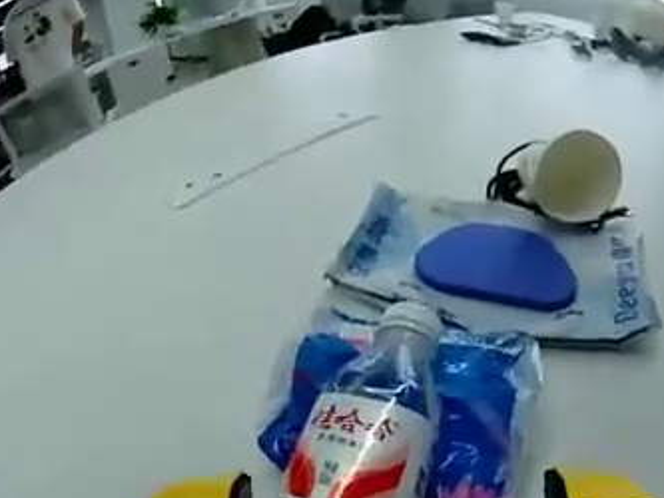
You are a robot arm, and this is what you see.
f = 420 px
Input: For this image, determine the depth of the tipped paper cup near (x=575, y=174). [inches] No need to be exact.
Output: Roughly 11 in from the viewpoint.
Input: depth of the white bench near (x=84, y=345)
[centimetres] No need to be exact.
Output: Roughly 27 cm.
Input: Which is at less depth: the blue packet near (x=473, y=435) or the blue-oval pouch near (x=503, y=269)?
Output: The closer one is the blue packet.
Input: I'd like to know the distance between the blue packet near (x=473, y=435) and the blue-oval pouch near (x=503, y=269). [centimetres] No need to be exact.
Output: The distance is about 13 cm.
